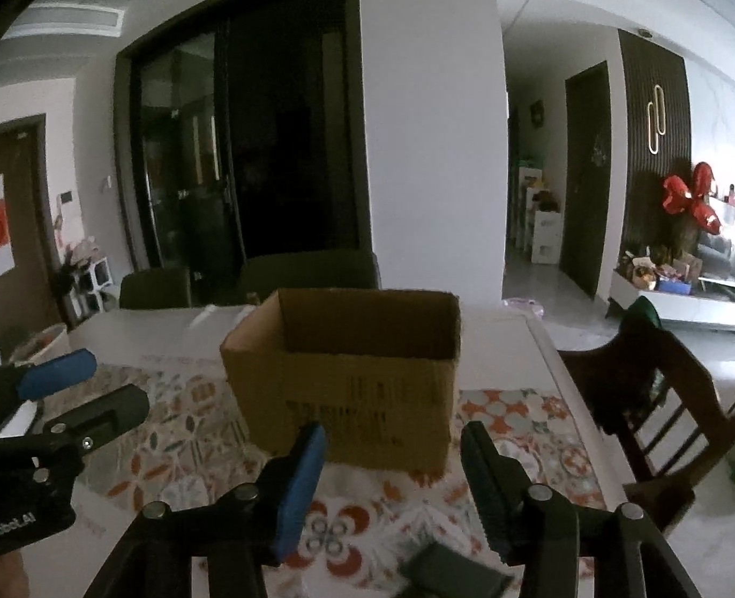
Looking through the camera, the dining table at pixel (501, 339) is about 54.9 centimetres away.
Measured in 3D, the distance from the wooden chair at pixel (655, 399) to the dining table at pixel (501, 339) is 31.5 centimetres.
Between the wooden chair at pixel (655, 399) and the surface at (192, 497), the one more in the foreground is the surface at (192, 497).
